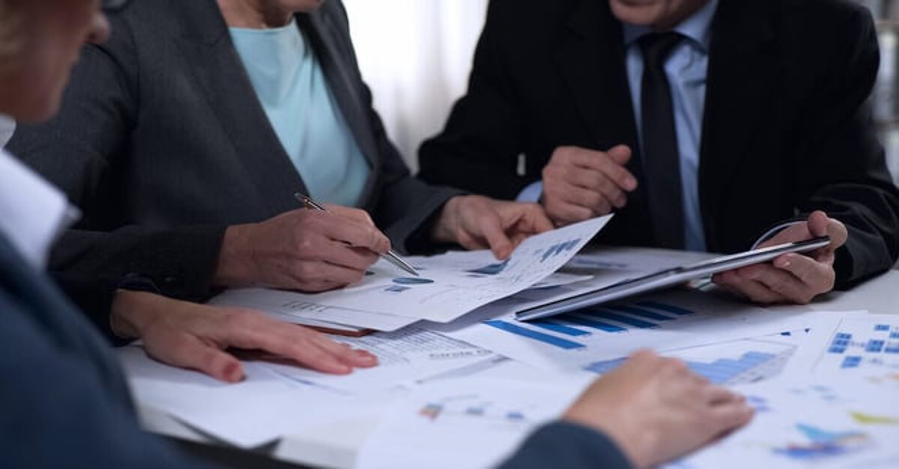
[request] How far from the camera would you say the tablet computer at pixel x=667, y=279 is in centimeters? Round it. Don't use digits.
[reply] One hundred twenty-one centimetres.
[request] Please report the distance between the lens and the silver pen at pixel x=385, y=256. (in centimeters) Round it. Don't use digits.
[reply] One hundred thirty-nine centimetres.
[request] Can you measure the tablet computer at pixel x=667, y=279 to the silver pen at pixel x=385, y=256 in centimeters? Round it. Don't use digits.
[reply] Twenty-nine centimetres.
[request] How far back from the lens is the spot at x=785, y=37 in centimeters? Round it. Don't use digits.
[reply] One hundred sixty-nine centimetres.
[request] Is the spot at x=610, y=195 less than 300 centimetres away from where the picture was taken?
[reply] Yes.
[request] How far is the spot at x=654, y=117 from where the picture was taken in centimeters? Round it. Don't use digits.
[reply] One hundred sixty-nine centimetres.
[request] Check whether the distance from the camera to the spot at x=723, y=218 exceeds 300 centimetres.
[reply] No.
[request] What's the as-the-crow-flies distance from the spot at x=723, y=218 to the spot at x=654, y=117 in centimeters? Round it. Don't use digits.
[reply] Thirteen centimetres.
